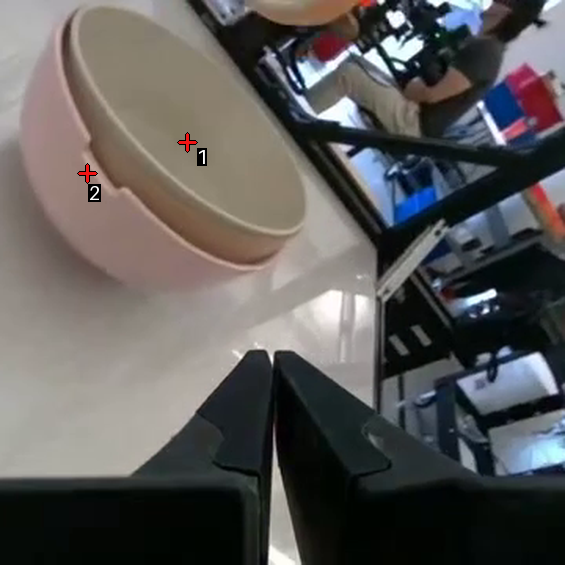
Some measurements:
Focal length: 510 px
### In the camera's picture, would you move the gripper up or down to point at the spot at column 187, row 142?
up

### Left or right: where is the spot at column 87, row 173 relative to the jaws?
left

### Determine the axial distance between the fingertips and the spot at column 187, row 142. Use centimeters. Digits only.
28.3

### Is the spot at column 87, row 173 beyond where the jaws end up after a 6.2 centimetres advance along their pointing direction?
Yes.

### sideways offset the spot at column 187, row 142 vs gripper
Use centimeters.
left: 3.8

